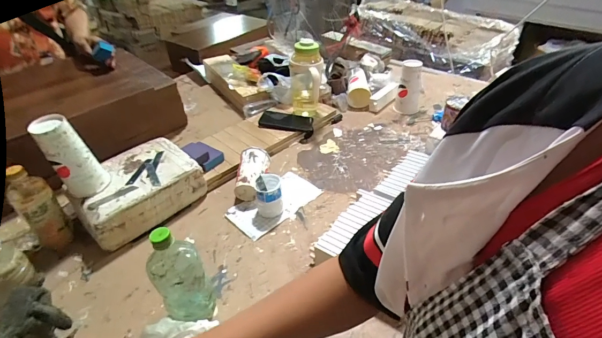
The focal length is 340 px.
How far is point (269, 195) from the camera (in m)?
0.774
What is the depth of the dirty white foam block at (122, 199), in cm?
82.3
